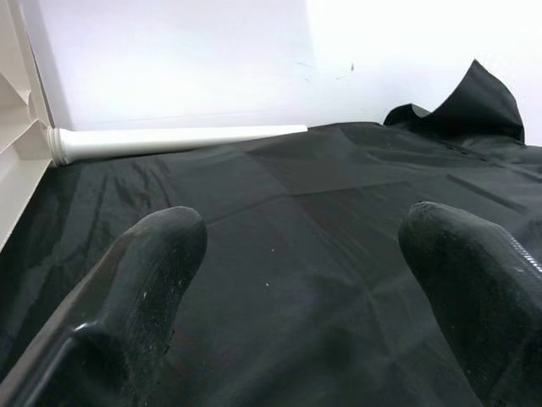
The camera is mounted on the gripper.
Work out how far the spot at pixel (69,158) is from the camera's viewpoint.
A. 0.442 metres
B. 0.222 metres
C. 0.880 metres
A.

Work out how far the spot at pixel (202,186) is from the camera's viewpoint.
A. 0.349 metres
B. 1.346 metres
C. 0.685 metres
A.

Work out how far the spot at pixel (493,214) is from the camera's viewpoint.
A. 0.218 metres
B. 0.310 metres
B.

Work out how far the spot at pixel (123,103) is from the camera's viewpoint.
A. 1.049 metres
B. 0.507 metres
B.

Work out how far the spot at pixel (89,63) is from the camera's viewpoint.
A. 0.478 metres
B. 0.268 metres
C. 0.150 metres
A.

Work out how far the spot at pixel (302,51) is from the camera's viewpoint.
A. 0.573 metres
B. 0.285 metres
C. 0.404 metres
A.

